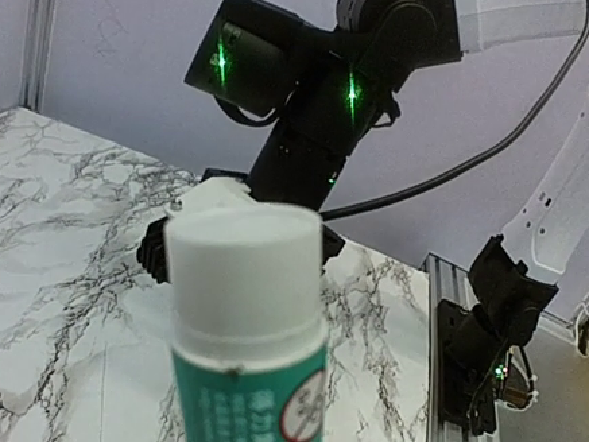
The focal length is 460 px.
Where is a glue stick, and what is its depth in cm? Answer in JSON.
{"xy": [244, 264], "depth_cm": 4.3}
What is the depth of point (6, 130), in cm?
59.4
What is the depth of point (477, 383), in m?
0.439
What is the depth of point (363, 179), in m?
0.641
